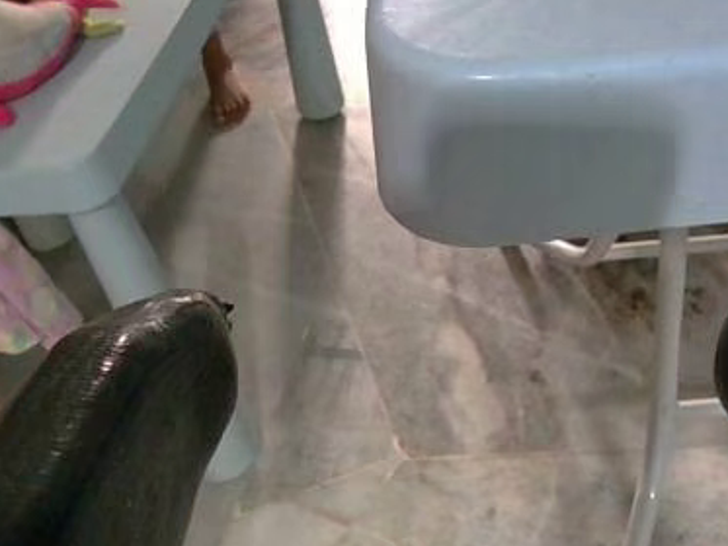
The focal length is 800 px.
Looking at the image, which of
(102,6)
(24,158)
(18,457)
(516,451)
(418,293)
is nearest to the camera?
(18,457)

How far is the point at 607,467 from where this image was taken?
2.761 feet

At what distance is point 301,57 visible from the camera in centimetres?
124.9

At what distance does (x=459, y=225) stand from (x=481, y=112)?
26 mm

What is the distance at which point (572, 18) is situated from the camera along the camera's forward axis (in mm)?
151

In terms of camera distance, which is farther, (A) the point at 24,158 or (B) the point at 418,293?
(B) the point at 418,293

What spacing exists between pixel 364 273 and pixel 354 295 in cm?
3.9

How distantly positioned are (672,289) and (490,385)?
30.5 cm

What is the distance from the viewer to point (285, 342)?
1005 mm

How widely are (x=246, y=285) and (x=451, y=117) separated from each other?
942mm

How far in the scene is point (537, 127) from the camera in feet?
0.472

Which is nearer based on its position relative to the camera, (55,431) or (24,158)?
(55,431)

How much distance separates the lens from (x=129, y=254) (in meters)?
0.655

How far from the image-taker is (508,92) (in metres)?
0.142

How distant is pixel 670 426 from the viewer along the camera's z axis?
0.731 meters

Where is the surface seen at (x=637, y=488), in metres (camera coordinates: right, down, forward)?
(0.264, 0.208, 0.748)

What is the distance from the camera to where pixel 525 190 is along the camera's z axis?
0.500 feet

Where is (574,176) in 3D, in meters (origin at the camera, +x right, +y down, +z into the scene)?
(0.040, -0.018, 0.149)

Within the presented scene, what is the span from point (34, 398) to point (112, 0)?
713mm

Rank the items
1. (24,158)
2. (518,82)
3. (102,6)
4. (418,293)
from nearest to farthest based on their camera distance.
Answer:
(518,82) < (24,158) < (102,6) < (418,293)

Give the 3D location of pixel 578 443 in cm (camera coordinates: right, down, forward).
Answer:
(23.8, 18.8, 86.3)

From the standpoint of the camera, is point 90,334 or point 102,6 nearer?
point 90,334

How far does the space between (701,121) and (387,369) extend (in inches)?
32.86
